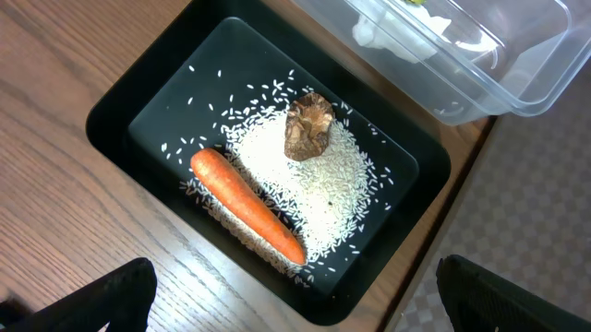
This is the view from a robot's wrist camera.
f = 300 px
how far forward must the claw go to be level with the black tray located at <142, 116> 205 millimeters
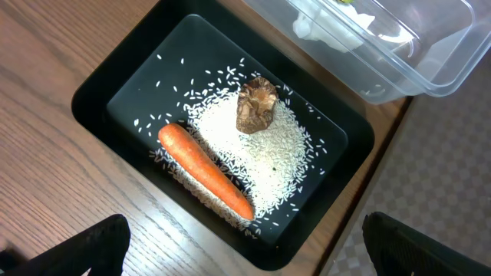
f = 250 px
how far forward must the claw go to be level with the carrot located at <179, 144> 153 millimeters
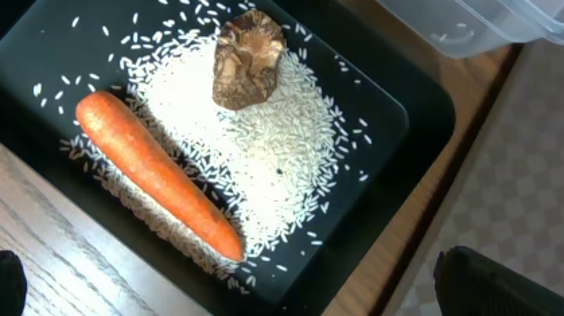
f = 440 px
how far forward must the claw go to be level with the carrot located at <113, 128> 153 millimeters
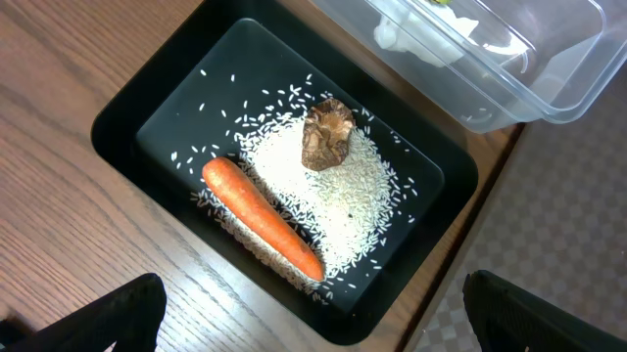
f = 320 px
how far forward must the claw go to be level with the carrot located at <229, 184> 154 millimeters
